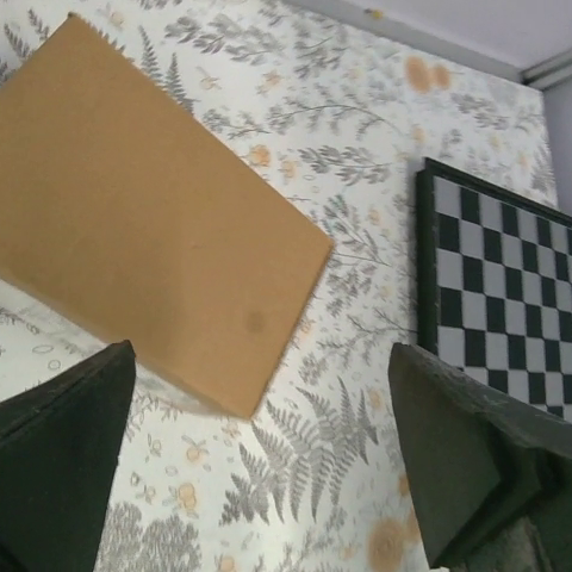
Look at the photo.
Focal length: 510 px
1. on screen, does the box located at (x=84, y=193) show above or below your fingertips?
In the image, the box located at (x=84, y=193) is above the fingertips.
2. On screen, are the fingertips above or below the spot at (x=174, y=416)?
In the photo, the fingertips are above the spot at (x=174, y=416).
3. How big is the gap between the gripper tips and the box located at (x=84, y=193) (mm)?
I'd put it at 124mm.
